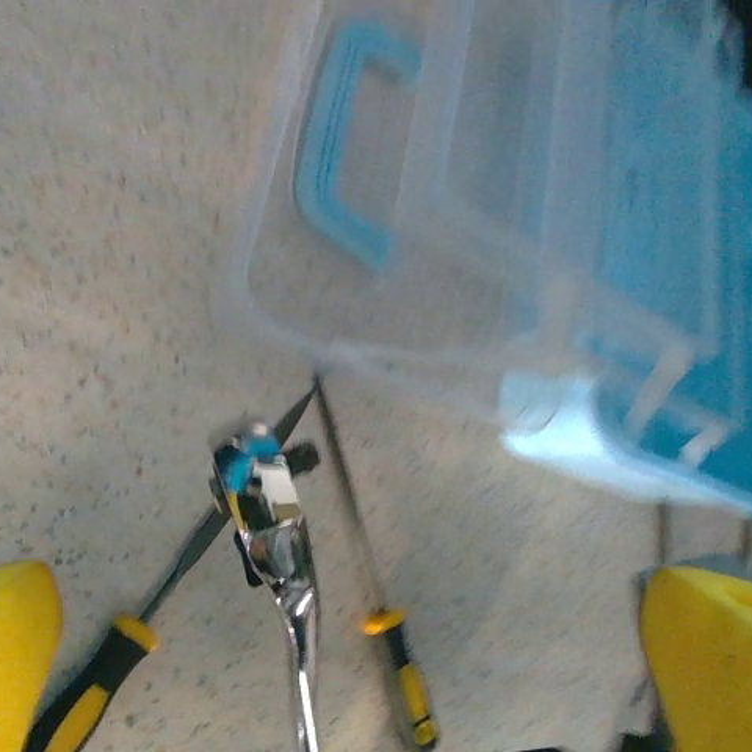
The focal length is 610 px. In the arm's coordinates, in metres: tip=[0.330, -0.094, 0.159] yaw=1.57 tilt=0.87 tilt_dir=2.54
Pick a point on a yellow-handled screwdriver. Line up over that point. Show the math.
Yellow-handled screwdriver: at (387, 622)
Going straight down, the gripper lands at: (115, 544)
Error right in the picture ~ 0.111 m
Error up in the picture ~ -0.034 m
Picture right, in the arm's axes = (cos(yaw), sin(yaw)) = (cos(1.57), sin(1.57)) = (0.001, 1.000)
Picture up, in the arm's axes = (-sin(yaw), cos(yaw)) = (-1.000, 0.001)
Move = error right * picture right + error up * picture up = 0.111 * (0.001, 1.000) + (-0.034) * (-1.000, 0.001) = (0.034, 0.111) m
Goal = tip + move = (0.330, -0.094) + (0.034, 0.111) = (0.364, 0.017) m
Distance to move = sqrt(0.034**2 + 0.111**2) = 0.116 m
Already lined up (within 0.02 m)? 0.116 >= 0.02, so no
